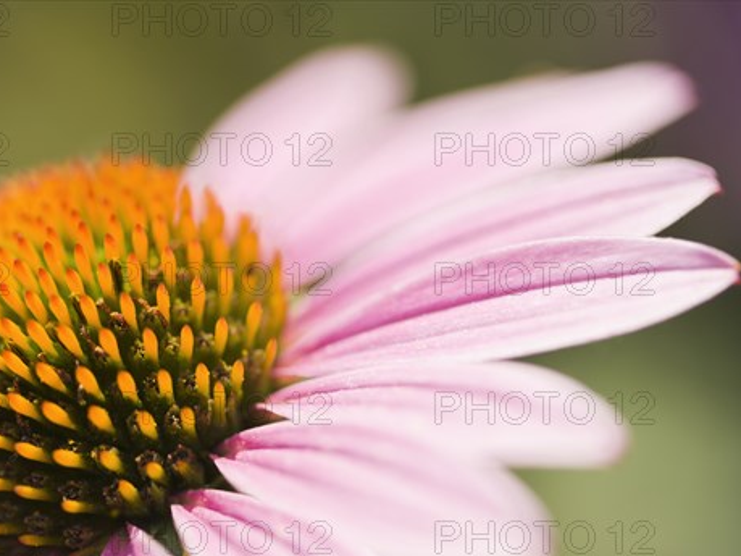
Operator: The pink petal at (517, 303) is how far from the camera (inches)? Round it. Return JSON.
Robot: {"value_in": 5}
